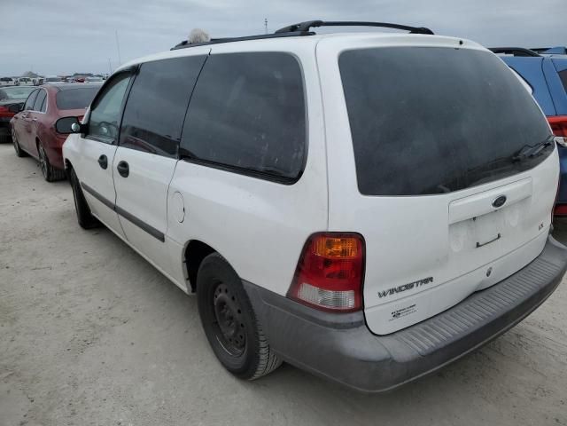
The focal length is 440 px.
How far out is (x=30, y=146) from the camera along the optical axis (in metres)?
8.28

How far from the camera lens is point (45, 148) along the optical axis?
281 inches

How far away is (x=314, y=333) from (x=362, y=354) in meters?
0.20

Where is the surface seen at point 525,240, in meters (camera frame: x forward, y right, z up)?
(2.29, 1.26, -0.14)

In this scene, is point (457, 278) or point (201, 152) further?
point (201, 152)

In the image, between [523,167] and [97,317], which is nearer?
[523,167]

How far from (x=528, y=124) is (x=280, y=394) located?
1957mm

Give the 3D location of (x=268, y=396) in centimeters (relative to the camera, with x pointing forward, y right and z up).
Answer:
(236, -8, -98)

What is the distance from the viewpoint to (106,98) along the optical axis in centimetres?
393

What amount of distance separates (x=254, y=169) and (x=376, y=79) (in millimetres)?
652

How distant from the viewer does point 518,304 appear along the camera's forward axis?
211 centimetres

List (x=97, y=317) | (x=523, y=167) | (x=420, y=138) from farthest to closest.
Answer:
(x=97, y=317), (x=523, y=167), (x=420, y=138)

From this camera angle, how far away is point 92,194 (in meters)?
4.14

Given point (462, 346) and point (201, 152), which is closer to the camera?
point (462, 346)

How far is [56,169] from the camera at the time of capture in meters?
7.23

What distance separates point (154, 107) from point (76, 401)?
1.81 m

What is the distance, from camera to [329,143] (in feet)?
5.54

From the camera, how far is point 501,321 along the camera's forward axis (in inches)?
80.3

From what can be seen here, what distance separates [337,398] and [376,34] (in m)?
1.83

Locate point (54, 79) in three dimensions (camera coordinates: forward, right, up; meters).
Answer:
(32.38, -16.86, 9.81)

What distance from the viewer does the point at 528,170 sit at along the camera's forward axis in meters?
2.22

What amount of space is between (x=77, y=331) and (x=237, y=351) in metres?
1.28

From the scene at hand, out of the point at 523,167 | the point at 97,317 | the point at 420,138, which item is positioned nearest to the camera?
the point at 420,138
